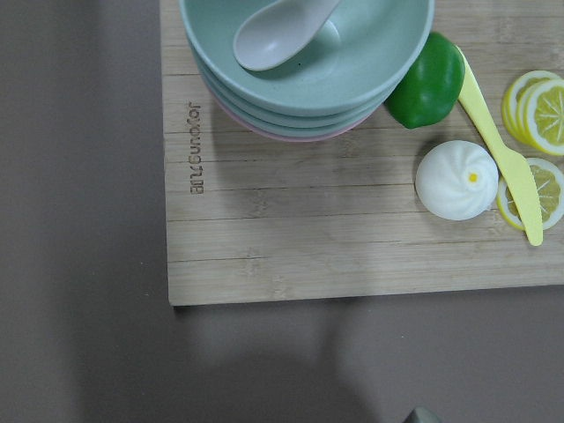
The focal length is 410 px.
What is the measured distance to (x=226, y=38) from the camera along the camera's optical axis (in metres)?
0.249

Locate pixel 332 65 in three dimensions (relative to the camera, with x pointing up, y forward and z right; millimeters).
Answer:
(93, 261, 32)

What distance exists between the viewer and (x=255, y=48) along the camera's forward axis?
25.0 cm

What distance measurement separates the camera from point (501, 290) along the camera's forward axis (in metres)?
0.337

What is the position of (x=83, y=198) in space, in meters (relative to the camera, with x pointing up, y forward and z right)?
(0.009, 0.320, -0.157)

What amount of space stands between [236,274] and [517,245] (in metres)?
0.224

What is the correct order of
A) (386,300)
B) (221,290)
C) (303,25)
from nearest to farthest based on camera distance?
(303,25) < (221,290) < (386,300)

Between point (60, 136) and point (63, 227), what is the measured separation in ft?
0.237

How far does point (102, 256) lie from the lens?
31.9 cm

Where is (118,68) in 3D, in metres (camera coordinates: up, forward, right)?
(0.113, 0.325, -0.131)

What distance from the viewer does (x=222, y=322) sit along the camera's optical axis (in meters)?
0.323

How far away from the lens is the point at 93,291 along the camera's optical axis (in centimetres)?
31.8

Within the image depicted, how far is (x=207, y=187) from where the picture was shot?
0.310 meters

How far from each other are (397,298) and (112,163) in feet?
0.831

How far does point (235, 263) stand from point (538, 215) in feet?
0.784

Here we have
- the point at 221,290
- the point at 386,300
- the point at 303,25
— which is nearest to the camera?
the point at 303,25

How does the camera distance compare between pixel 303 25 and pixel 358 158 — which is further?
pixel 358 158

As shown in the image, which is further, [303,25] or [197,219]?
[197,219]

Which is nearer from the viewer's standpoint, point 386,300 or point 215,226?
point 215,226

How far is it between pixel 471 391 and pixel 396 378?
6.4 cm

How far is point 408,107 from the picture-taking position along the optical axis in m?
0.284

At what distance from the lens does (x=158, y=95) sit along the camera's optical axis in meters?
0.326

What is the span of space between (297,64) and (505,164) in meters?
0.182
